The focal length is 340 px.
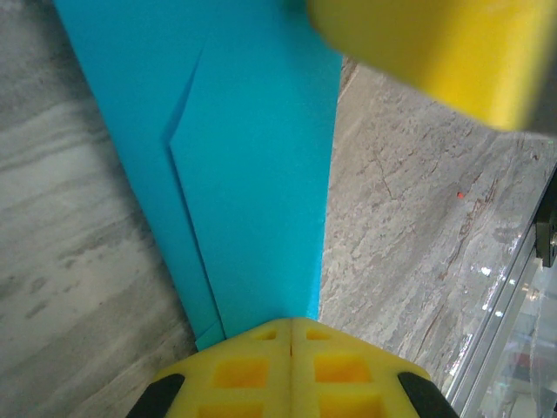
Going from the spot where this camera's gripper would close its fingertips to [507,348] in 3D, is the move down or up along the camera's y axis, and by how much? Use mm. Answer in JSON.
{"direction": "down", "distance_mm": 81}

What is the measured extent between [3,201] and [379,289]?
0.113 metres

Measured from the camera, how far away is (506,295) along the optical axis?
25.2cm

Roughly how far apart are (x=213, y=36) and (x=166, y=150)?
0.073 ft

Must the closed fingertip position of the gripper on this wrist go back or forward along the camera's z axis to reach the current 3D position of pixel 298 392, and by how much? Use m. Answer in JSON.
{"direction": "back", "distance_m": 0.035}

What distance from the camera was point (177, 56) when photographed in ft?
0.190

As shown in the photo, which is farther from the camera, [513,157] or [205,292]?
[513,157]

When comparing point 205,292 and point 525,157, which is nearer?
point 205,292

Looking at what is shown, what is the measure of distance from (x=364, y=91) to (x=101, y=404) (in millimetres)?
99

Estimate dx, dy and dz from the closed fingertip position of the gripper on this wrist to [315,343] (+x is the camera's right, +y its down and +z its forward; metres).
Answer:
(0.006, -0.006, -0.018)

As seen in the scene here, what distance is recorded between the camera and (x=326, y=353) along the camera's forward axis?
0.233 feet

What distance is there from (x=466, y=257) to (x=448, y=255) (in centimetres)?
2.4

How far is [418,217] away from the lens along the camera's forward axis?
0.448ft

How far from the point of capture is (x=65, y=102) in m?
0.052

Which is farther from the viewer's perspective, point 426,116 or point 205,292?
point 426,116

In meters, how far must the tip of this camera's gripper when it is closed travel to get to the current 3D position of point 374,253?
0.045

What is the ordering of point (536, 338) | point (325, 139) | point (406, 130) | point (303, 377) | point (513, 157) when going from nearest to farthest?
1. point (303, 377)
2. point (325, 139)
3. point (406, 130)
4. point (513, 157)
5. point (536, 338)

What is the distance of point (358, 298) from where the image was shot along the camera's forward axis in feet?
0.383

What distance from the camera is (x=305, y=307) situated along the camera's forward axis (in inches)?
3.59

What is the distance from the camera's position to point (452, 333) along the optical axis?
188mm

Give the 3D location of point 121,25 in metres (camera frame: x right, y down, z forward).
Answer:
(-0.025, -0.028, 0.052)

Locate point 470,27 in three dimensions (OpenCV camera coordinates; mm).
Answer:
(25, -24, 45)

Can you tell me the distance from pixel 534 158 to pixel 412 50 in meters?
0.247

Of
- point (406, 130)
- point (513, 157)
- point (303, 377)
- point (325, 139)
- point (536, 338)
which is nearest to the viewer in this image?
point (303, 377)

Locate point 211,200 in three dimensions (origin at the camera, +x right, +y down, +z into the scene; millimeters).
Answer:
(-14, -2, 68)

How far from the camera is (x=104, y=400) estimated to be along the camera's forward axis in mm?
64
